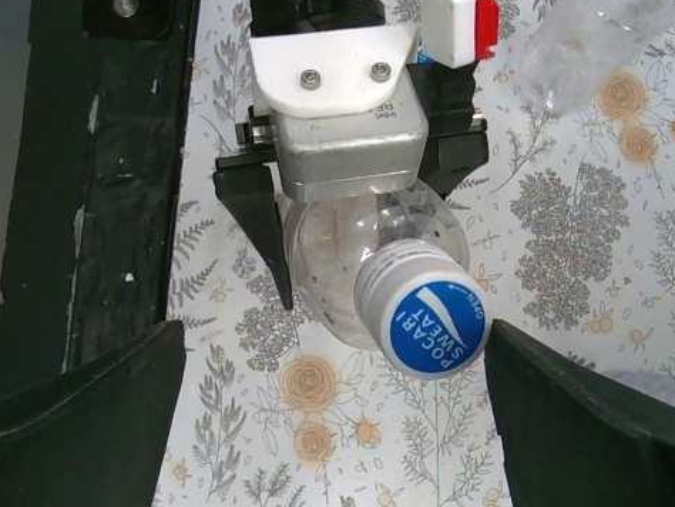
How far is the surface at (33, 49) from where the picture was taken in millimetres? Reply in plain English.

It's roughly 437 mm from the lens.

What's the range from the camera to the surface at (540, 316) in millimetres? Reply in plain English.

I'd say 411 mm.

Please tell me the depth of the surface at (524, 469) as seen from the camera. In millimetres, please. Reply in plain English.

The depth is 116 mm.

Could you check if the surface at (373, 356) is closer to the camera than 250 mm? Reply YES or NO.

NO

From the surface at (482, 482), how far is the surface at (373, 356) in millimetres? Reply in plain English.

I'd say 118 mm.

